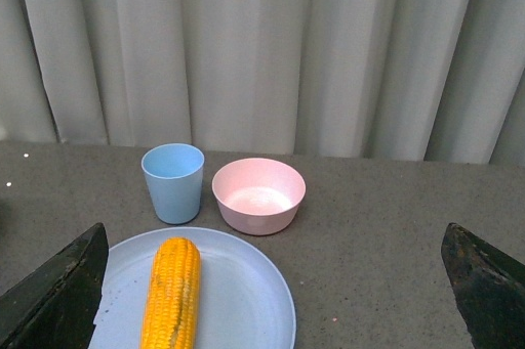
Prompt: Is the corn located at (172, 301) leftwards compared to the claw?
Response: yes

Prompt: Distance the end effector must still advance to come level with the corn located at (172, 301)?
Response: 6.5 in

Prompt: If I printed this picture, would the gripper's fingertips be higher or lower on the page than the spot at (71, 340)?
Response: higher

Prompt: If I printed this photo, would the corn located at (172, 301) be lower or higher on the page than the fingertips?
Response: lower

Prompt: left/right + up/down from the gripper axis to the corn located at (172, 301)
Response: 2.5 in to the left, 9.2 in down

